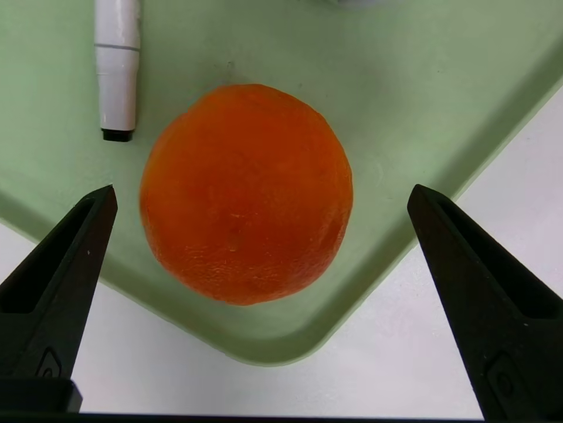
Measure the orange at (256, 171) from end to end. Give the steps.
Actual size ≈ 6.4 cm
Opposite edges: (207, 295), (287, 94)
Size in pixels = √((287 - 207)² + (295 - 94)²) = 216 px
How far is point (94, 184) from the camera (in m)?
0.179
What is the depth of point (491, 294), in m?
0.078
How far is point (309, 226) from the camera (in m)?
0.105
